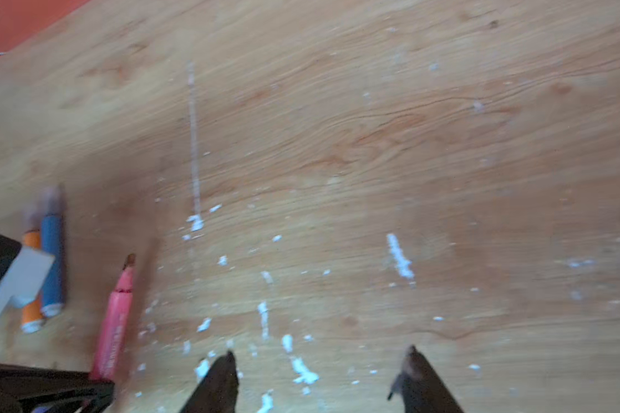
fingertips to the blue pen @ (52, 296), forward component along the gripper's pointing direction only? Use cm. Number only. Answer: 19.9
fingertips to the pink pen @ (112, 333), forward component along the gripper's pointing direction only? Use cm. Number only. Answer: 13.4
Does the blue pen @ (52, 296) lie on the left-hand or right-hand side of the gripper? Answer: left
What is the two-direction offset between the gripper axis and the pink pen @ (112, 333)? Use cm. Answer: left: 15.2; down: 14.6
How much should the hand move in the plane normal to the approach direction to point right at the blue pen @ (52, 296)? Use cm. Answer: left: 24.7; down: 17.7
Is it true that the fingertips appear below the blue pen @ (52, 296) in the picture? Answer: yes
